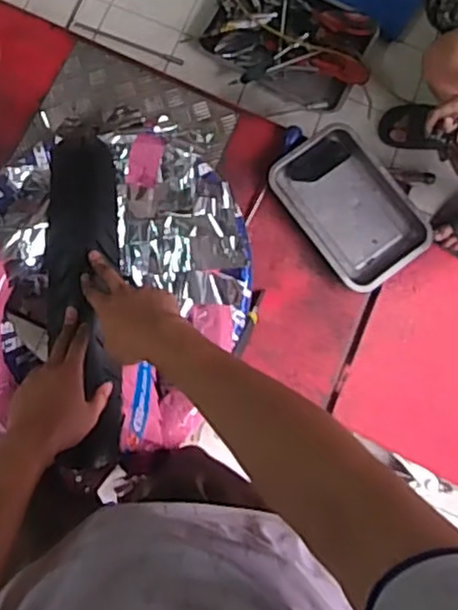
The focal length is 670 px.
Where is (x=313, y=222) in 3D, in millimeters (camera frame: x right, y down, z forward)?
(166, -173, 1366)

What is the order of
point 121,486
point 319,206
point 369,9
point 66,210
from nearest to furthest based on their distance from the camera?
point 66,210, point 121,486, point 319,206, point 369,9

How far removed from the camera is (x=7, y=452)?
0.612 m

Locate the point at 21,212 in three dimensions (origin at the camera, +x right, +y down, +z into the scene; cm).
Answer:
(-38.7, -17.3, 120.2)

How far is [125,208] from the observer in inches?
47.78

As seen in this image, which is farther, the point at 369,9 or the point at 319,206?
the point at 369,9

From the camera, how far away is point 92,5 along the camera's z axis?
59.32 inches

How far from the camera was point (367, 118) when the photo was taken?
1.475 metres

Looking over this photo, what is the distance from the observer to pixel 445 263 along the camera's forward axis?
1435mm

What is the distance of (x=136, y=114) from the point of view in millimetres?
1258

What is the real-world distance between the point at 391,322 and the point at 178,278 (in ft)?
1.485

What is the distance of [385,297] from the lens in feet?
4.529

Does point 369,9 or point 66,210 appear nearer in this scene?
point 66,210

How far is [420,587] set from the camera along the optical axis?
0.409 m

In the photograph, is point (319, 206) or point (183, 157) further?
point (319, 206)

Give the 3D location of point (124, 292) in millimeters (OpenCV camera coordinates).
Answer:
(-112, -16, 715)

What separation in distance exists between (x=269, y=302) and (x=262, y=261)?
81 millimetres

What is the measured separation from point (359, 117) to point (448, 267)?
368 millimetres

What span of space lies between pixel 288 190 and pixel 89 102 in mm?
453

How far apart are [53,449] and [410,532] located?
0.324 m

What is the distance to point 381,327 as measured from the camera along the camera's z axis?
1386 mm

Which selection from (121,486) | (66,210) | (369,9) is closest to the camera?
(66,210)

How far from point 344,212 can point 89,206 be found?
0.690 meters
